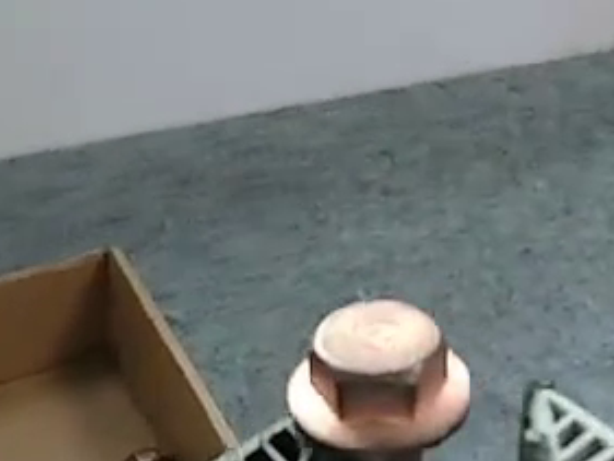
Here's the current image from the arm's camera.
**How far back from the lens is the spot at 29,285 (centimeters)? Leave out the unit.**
37.6

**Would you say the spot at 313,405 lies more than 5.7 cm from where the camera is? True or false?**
True

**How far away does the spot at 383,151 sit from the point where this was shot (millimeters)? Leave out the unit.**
540

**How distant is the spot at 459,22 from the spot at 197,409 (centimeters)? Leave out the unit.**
34.4

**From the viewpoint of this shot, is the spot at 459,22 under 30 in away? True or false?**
True

